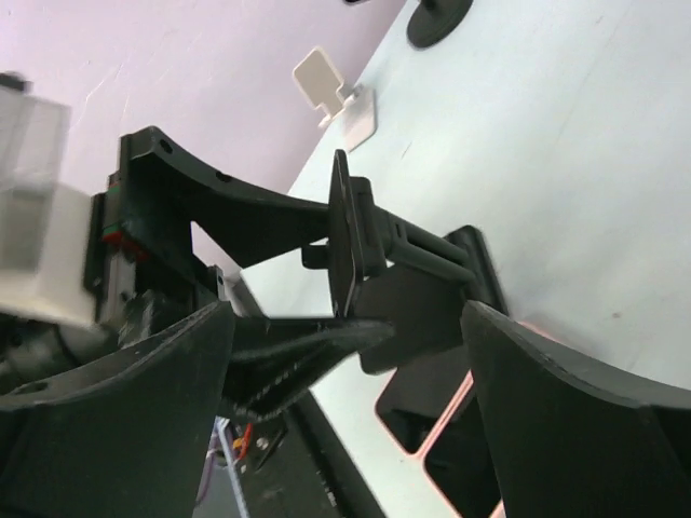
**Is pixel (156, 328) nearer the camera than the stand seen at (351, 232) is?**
Yes.

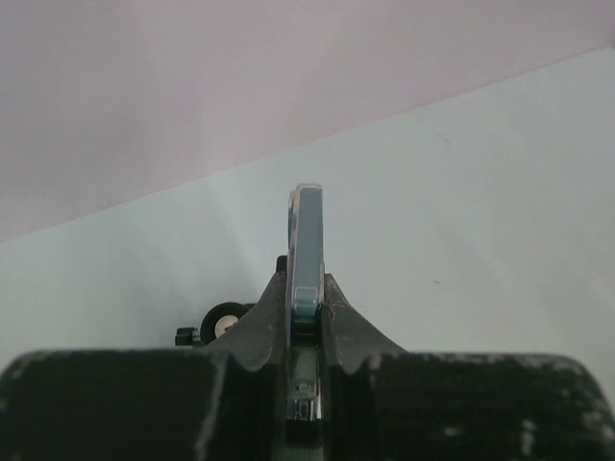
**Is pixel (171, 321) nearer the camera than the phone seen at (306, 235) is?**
No.

